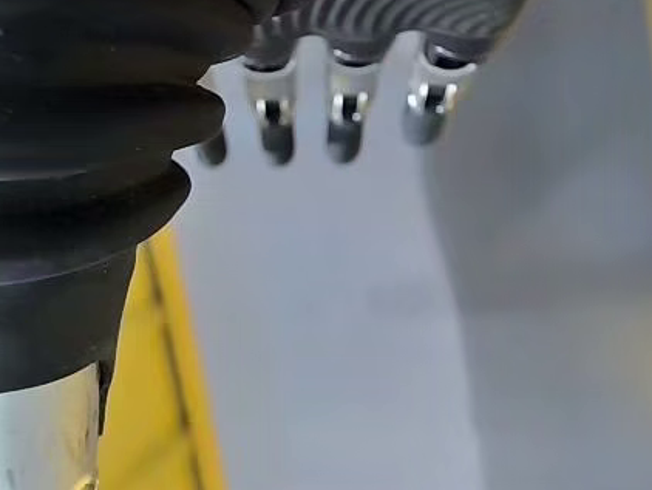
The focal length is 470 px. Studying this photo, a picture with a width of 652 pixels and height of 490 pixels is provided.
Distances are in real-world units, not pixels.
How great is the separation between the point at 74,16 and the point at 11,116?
13 mm

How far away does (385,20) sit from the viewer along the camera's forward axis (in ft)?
0.32

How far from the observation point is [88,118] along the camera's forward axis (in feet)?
0.17

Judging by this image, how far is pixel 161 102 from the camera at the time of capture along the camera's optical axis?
0.199 ft

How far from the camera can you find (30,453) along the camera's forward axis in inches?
2.79

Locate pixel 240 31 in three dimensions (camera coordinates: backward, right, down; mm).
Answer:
(-67, -13, -32)

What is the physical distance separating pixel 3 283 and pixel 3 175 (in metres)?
0.01

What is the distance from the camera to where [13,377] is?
0.212 ft

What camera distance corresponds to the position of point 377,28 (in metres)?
0.10

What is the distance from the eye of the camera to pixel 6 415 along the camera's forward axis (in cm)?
6.7

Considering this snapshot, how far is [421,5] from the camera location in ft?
0.31

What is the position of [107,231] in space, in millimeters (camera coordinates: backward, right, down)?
(-60, -29, -2)

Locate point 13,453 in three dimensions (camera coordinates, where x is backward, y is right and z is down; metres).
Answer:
(-0.069, -0.048, 0.032)

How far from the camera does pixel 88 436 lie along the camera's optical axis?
0.08 metres
